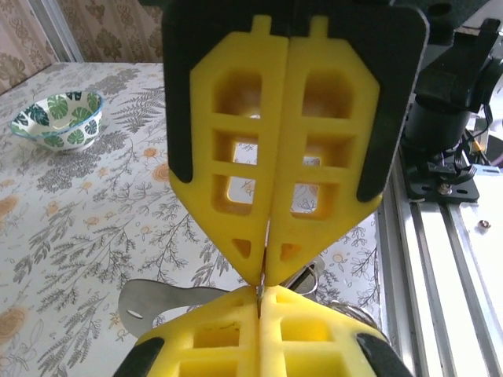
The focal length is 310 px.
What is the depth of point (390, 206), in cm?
33.2
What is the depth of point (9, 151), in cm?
46.1
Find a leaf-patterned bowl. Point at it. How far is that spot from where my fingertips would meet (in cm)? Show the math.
Where the fingertips would meet: pixel (260, 300), depth ≈ 9.4 cm
Leaf-patterned bowl: pixel (68, 109), depth ≈ 47.3 cm
Ahead = object depth − fingertip depth = 47.3 − 9.4 = 37.9 cm
Right of the fingertips ≈ -29.1 cm
Down from the fingertips ≈ -15.8 cm
Distance = √(ahead² + right² + down²) = √(37.9² + (-29.1)² + (-15.8)²) = 50.3 cm
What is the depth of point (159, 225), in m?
0.333
